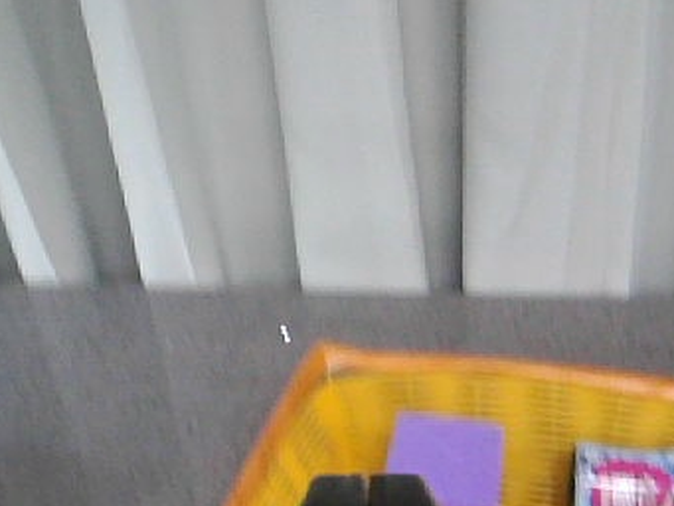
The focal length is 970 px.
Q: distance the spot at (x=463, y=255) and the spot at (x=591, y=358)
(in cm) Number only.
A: 12.8
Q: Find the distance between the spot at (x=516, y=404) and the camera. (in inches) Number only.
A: 22.8
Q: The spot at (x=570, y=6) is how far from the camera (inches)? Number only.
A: 24.1
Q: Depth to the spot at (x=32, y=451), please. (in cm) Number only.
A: 64.9
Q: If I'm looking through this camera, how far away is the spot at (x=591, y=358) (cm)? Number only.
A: 67.8
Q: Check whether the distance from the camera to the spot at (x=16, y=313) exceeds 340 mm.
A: yes
